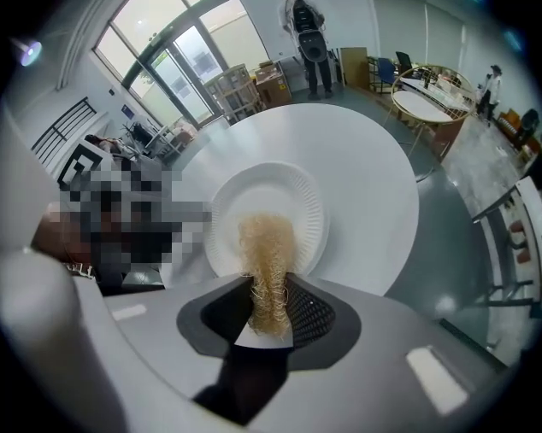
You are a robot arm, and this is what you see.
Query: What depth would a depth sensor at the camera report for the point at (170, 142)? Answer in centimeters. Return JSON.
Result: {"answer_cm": 261.3}
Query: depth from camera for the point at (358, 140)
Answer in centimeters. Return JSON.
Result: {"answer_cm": 16.3}
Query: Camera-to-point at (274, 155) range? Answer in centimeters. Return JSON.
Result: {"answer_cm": 21.6}
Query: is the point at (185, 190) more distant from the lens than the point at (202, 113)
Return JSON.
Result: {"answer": false}
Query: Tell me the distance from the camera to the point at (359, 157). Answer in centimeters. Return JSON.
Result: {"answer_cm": 15.3}
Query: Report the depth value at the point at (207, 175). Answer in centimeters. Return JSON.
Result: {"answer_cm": 27.3}
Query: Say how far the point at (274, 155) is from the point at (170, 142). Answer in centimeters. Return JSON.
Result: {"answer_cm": 403.4}
